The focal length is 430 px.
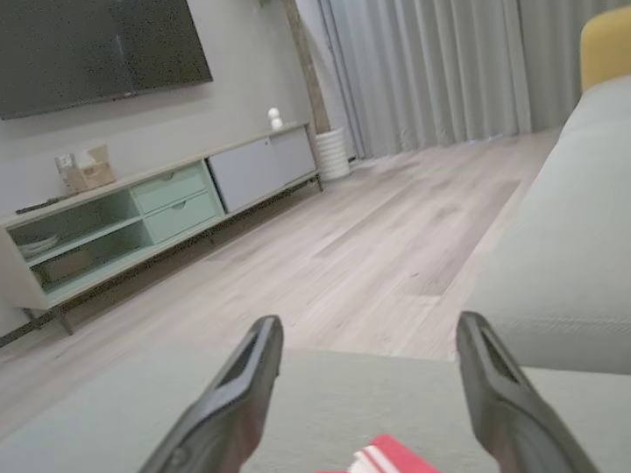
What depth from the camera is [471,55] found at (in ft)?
10.637

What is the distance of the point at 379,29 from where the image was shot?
359.2cm

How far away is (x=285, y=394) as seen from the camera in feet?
1.289

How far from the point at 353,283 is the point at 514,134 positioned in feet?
7.655

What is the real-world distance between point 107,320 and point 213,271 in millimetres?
499

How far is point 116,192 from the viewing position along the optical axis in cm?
215.8

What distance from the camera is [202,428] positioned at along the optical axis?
0.251ft

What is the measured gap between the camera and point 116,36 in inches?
92.78

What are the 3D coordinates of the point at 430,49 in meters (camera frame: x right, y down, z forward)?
(0.887, -1.421, 3.413)

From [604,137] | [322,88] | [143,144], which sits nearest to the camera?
[604,137]

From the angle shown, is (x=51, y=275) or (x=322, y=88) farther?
(x=322, y=88)

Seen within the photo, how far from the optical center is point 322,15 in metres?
3.822

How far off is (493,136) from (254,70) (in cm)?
182.9

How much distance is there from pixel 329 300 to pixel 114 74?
1.687 meters

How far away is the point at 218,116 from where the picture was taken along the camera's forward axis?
2924mm

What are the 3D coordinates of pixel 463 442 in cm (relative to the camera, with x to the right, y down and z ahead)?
(10.1, 14.1, 27.2)

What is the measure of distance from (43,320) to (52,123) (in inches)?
35.83

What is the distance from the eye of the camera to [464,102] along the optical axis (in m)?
3.376

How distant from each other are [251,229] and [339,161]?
1.067 meters

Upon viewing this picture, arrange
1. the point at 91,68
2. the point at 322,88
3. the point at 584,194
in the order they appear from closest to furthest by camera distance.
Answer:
1. the point at 584,194
2. the point at 91,68
3. the point at 322,88

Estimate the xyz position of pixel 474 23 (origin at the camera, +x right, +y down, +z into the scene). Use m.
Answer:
(1.138, -1.517, 3.165)

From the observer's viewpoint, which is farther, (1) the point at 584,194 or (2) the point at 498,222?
(2) the point at 498,222

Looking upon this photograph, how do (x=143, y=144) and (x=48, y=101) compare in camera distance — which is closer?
(x=48, y=101)
